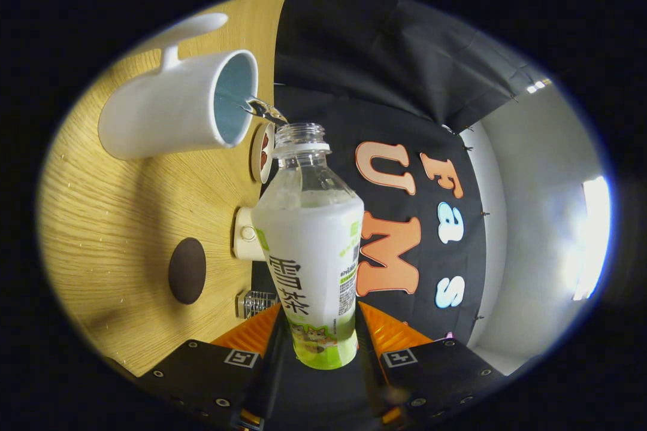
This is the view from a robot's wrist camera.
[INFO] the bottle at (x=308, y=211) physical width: 0.046 m
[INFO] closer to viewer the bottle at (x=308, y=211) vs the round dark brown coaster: The bottle
